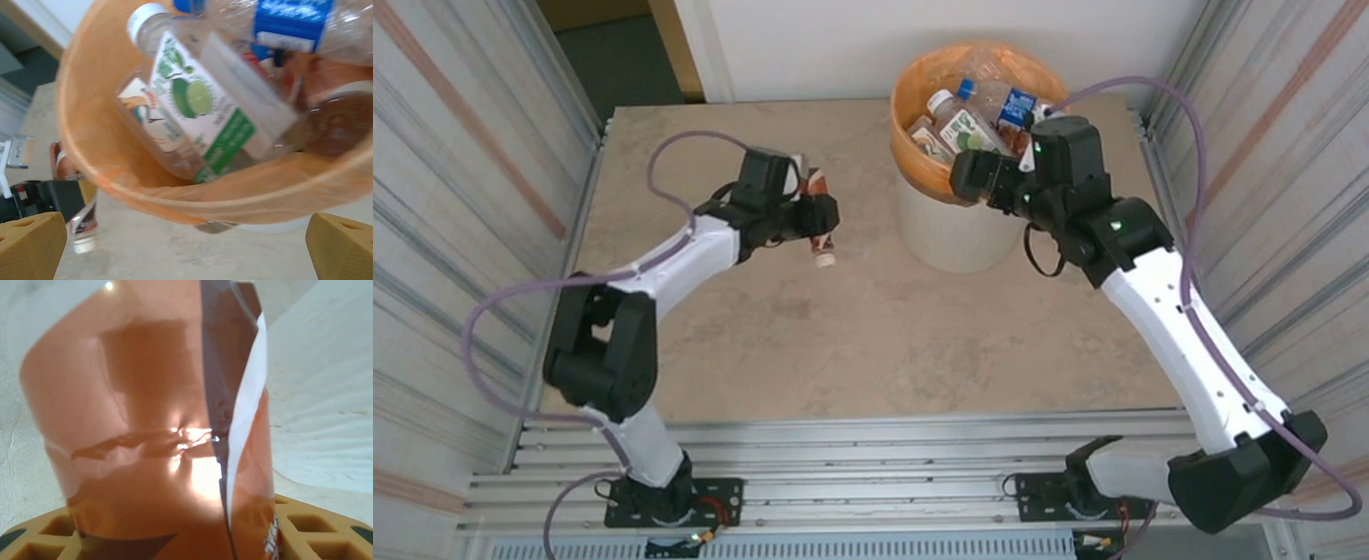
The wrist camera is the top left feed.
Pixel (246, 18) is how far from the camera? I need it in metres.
approximately 0.155 metres
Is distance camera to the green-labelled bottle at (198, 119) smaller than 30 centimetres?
yes
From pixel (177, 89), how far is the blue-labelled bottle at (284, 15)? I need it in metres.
approximately 0.080 metres
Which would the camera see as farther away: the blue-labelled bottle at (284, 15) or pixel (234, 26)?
pixel (234, 26)
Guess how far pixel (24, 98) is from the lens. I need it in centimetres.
approximately 80.6 centimetres
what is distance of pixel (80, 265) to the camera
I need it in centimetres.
approximately 46.0 centimetres
